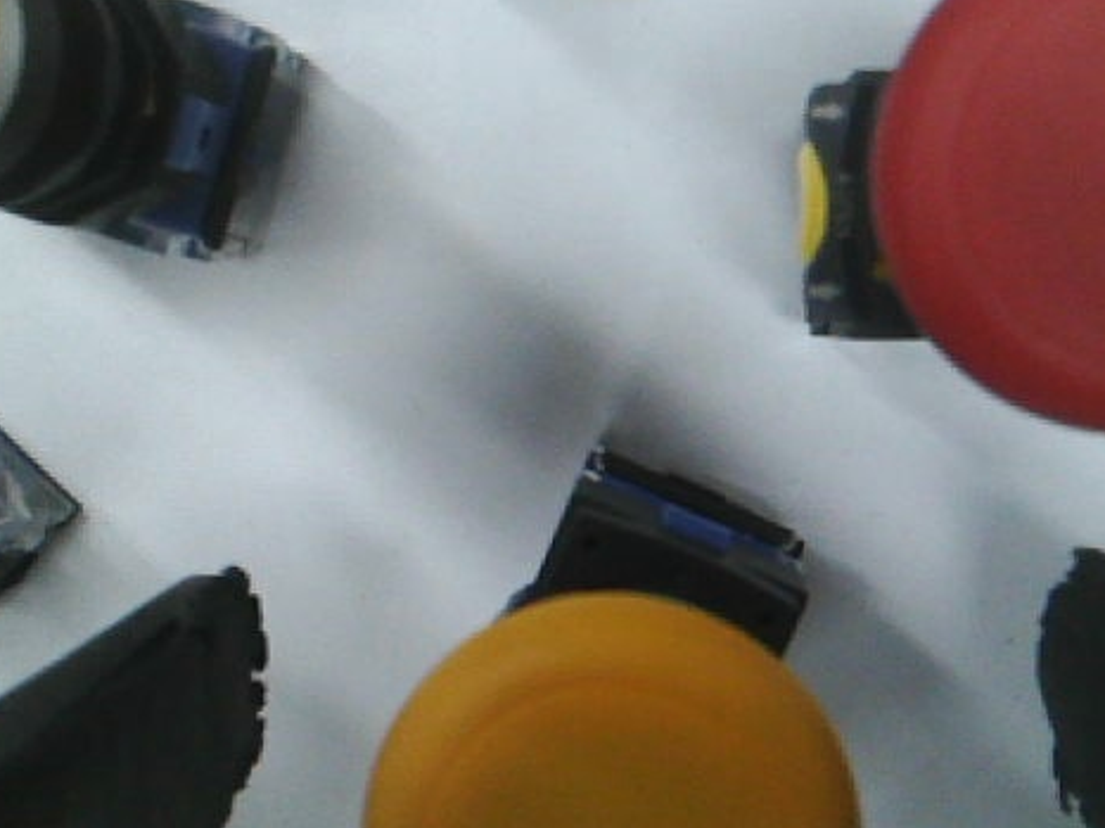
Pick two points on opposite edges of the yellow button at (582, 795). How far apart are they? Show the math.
Actual size ≈ 3.7 cm
Edge pixels: (368, 795), (854, 795)
Size in pixels = 854 - 368 = 486 px
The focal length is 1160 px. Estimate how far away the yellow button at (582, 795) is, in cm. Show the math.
Depth = focal length × actual size / size in pixels = 1160 × 3.7 / 486 = 8.8 cm
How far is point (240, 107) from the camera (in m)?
0.138
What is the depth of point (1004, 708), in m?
0.162
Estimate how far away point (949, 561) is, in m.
0.161
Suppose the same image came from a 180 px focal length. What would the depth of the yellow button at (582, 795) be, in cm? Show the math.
Depth = focal length × actual size / size in pixels = 180 × 3.7 / 486 = 1.4 cm
